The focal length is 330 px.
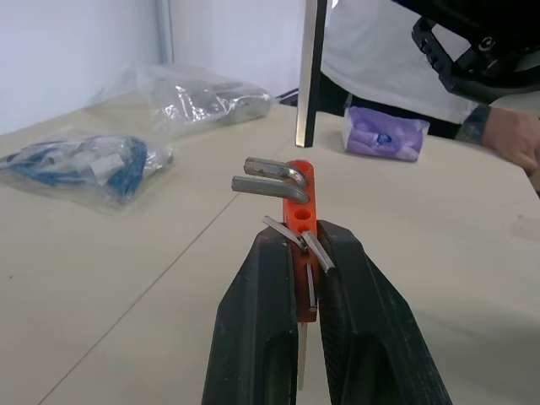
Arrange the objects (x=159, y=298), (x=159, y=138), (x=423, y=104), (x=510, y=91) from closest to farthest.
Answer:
(x=510, y=91) → (x=159, y=298) → (x=159, y=138) → (x=423, y=104)

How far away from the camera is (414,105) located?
0.721 meters

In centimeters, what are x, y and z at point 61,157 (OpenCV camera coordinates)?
(-26.1, -5.9, 41.4)

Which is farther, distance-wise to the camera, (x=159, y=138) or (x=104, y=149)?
(x=159, y=138)

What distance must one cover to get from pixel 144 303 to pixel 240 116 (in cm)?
44.0

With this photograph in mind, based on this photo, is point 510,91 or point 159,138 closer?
point 510,91

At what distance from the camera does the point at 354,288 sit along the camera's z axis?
66 millimetres

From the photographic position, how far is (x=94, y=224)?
1.150 ft

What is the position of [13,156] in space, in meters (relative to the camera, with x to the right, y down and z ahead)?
(-0.327, -0.061, 0.419)

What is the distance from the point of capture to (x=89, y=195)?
1.287 feet

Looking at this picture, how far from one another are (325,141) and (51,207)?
1.406 ft

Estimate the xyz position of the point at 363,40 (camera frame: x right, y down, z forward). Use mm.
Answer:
(209, -370, 747)

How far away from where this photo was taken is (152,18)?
3.481 feet

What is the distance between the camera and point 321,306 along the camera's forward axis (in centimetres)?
7.6

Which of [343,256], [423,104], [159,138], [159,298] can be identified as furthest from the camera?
[423,104]

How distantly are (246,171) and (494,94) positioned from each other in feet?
0.339

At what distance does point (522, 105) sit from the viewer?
130 mm

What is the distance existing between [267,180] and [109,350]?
0.222 m

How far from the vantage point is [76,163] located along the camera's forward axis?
402mm

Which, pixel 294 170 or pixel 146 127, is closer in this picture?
pixel 294 170

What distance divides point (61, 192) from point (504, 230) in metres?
0.539

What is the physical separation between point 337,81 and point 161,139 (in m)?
0.484

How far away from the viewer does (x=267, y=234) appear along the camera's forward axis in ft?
0.279
